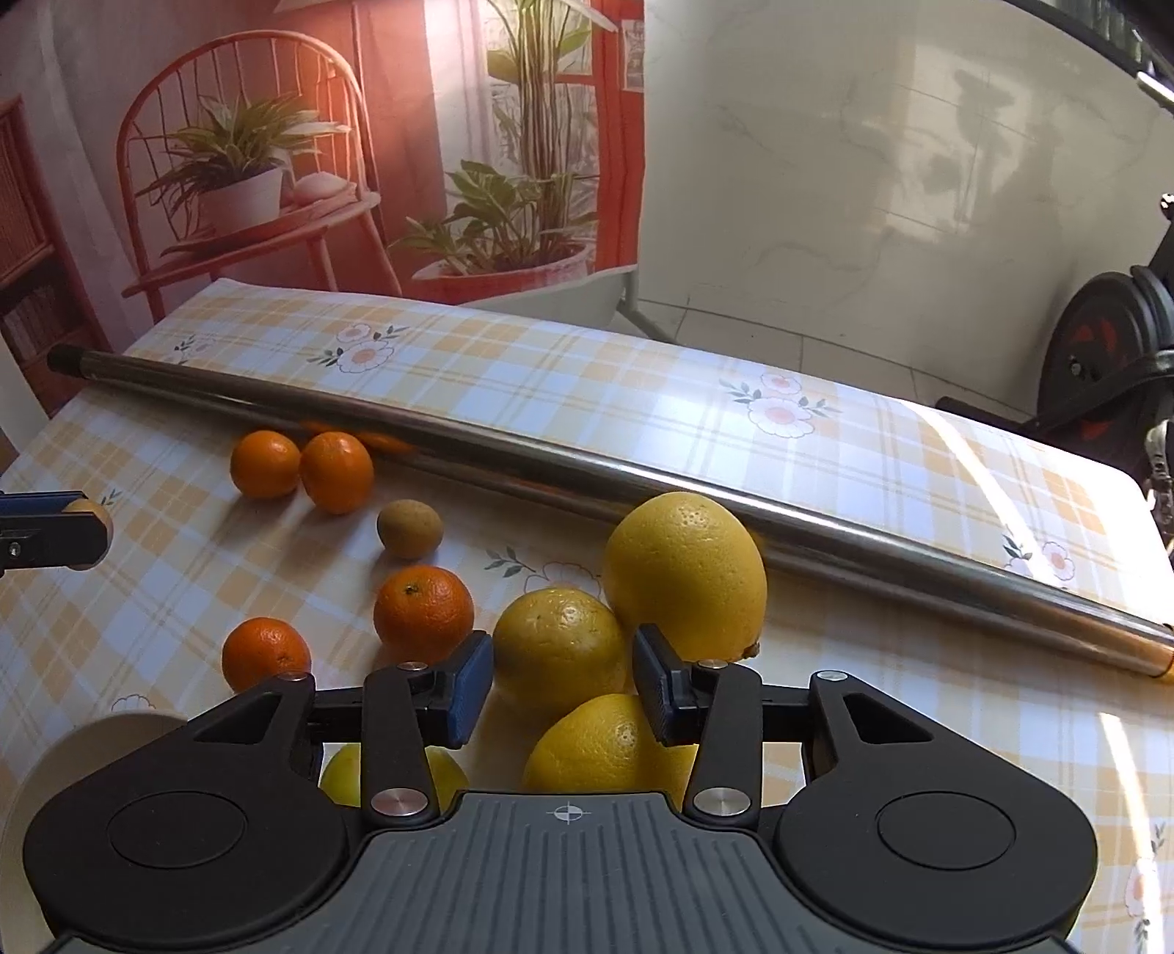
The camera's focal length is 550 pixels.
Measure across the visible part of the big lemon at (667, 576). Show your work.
Actual size ≈ 5.6 cm
Endpoints: (602, 576), (765, 576)
Size in the image = 765 - 602 = 163 px
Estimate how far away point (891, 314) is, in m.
1.079
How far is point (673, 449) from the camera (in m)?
0.274
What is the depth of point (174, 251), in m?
0.647
